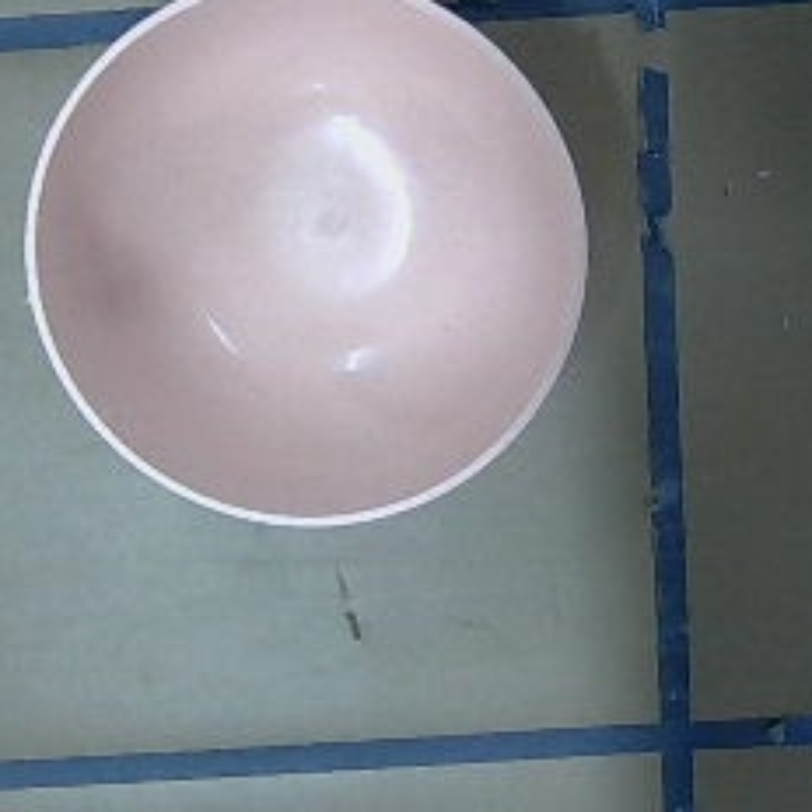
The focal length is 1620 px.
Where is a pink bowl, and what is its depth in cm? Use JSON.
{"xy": [306, 246], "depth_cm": 48.9}
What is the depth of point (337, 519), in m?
0.45
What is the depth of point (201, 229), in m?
0.49
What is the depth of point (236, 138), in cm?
48.1
